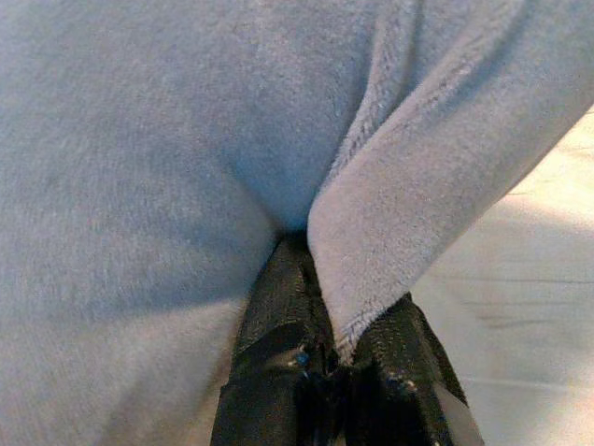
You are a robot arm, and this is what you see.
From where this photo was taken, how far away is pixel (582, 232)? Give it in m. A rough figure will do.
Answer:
about 0.28 m
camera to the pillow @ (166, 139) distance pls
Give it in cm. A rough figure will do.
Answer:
about 7 cm
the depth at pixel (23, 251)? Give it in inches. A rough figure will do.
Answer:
about 3 in
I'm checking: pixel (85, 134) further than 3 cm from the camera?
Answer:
yes
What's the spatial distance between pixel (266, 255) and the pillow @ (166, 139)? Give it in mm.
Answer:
about 32 mm
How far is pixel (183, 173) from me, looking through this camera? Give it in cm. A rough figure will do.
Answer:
about 7 cm
